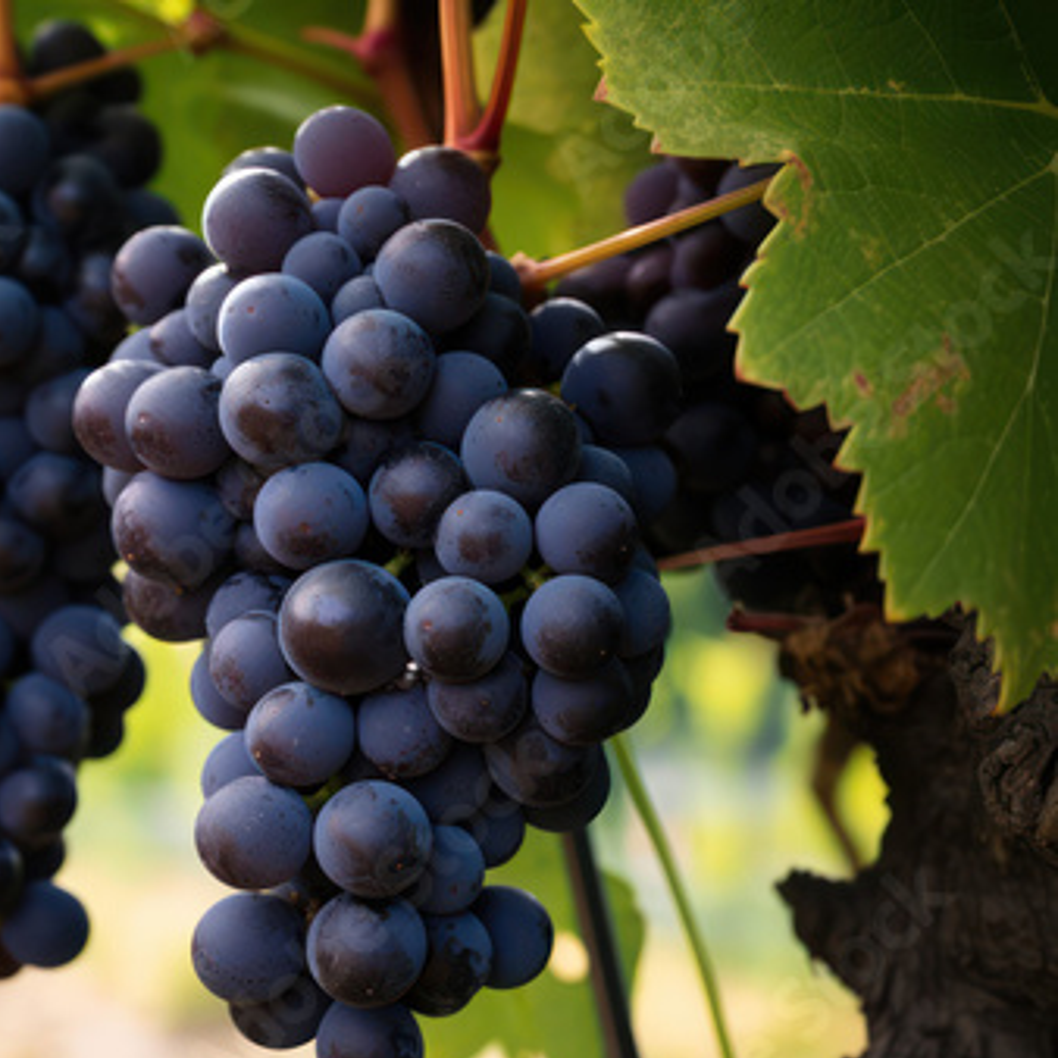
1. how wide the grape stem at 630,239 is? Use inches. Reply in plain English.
For the grape stem at 630,239, the width is 0.1 in.
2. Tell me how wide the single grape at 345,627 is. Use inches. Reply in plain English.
Width-wise, the single grape at 345,627 comes in at 0.6 in.
